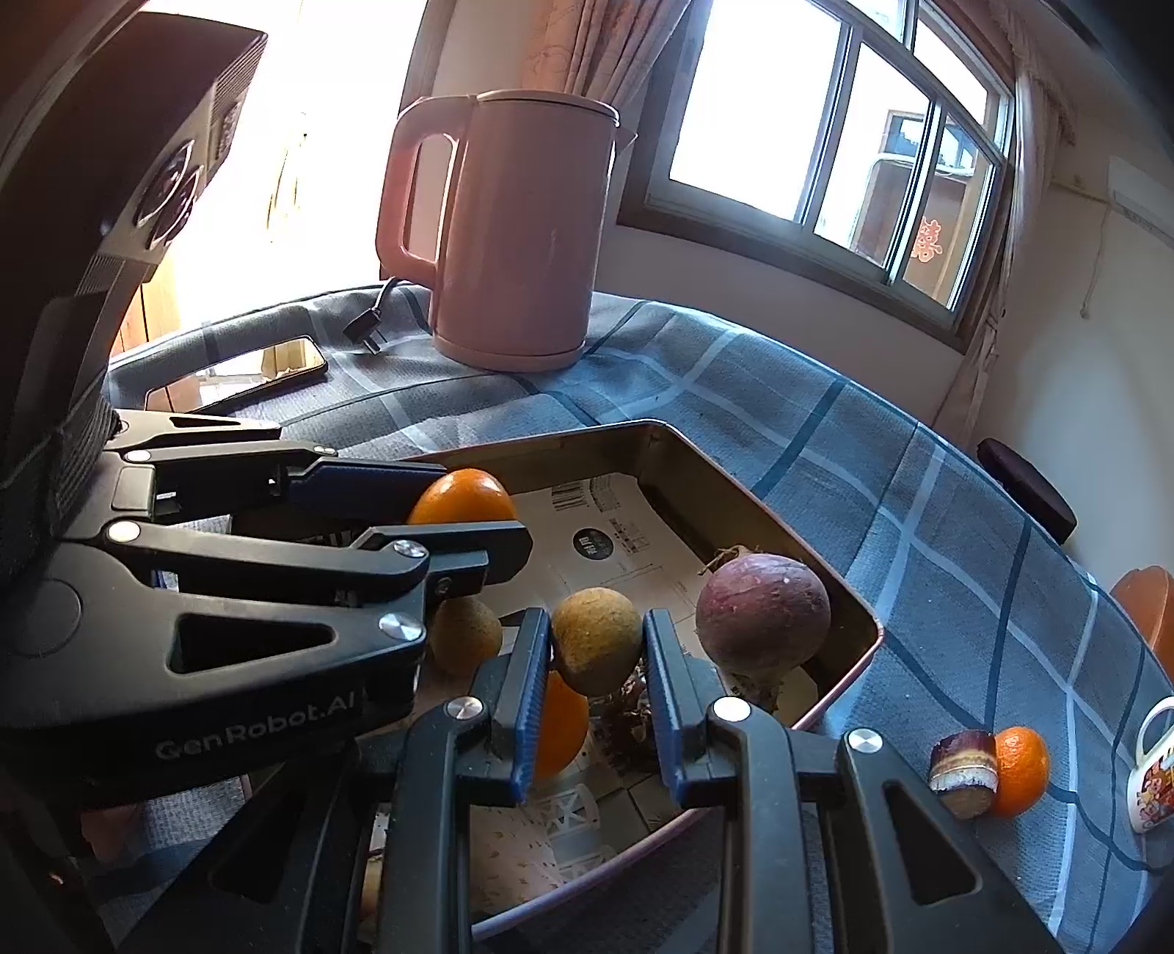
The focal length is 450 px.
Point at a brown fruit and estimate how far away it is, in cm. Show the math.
Position in the image: (596, 630)
Opposite edges: (556, 647), (642, 635)
Apparent size = sqrt((642 - 556)^2 + (647 - 635)^2) = 87 px
Physical size ≈ 2.2 cm
Distance from the camera = focal length * physical size / apparent size = 450 * 2.2 / 87 = 11.4 cm
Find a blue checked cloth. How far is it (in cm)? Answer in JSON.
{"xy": [943, 674], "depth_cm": 17.7}
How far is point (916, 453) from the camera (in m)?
0.279
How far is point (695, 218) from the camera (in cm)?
96.5
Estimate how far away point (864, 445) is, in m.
0.291
